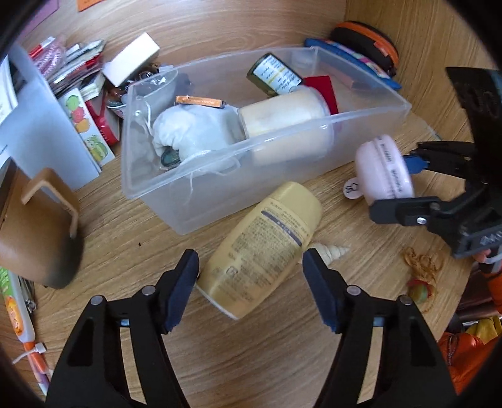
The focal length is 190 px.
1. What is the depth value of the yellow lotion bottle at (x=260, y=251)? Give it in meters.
That's 0.115 m.
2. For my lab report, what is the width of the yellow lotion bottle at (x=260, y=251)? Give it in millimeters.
It measures about 46 mm.
